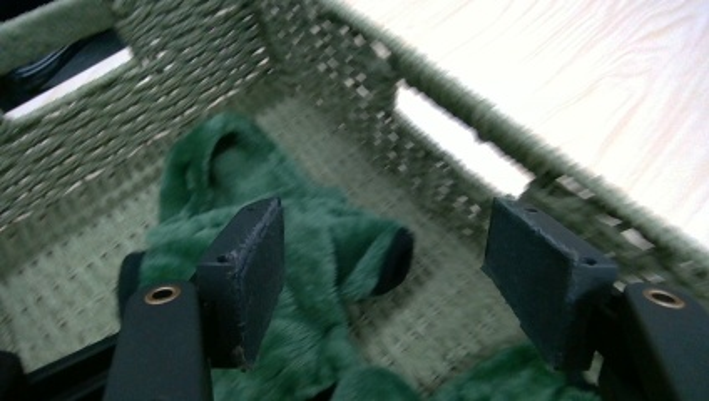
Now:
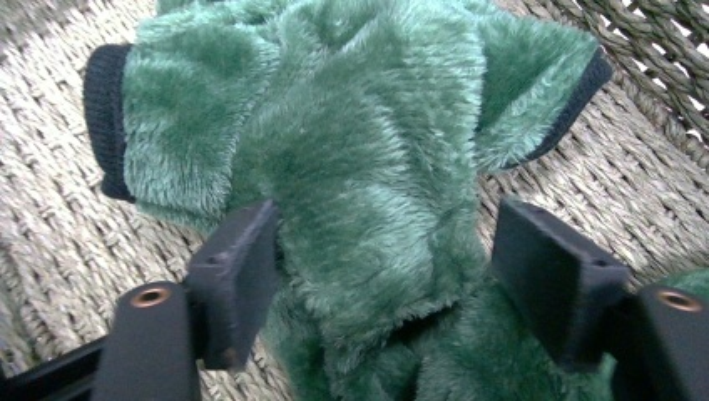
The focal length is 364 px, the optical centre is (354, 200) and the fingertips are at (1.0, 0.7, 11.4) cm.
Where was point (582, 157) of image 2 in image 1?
[411, 303]
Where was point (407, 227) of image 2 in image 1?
[301, 341]
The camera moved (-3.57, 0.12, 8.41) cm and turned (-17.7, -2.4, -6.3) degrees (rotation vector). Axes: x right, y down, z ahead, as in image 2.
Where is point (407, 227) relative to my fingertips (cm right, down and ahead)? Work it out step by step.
In image 1: (301, 341)
Lens distortion: small
With the camera's turn undone = (301, 341) rotated by (17.7, 2.4, 6.3) degrees = (311, 217)
Parallax in x = 311 - 407 = -96 px
Pixels from centre = 311 - 354 = -43 px
Depth = (focal length * move right - pixels from centre * move ahead) / parallax = (364 * (-3.57) - (-43) * 8.41) / (-96) = (-1299.48 - (-361.63)) / (-96) = -937.85 / (-96) = 9.8 cm
Right of the camera = (x - centre x) * depth / focal length = (407 - 354) * 9.8 / 364 = 1.4 cm
Down from the camera = (y - centre y) * depth / focal length = (227 - 200) * 9.8 / 364 = 0.7 cm
Offset = (right, down, depth) - fingertips = (1.4, 0.7, 9.8) - (1.0, 0.7, 11.4) = (0.4, 0.0, -1.6) cm
Would the fingertips close on that exact spot? yes
